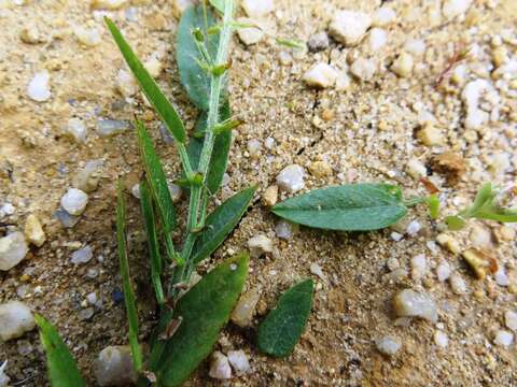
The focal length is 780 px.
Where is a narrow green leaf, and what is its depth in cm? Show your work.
Position in the image: (127, 278)
Opposite edges: (119, 182), (138, 371)
Span in pixels = √((138 - 119)² + (371 - 182)²) = 190 px
Real span ≈ 2.8 cm
Depth = focal length × real span / span in pixels = 780 × 2.8 / 190 = 11.5 cm
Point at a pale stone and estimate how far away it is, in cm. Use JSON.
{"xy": [415, 305], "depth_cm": 12.5}
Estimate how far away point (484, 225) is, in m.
0.134
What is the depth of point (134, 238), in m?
0.128
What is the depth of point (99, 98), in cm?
13.6
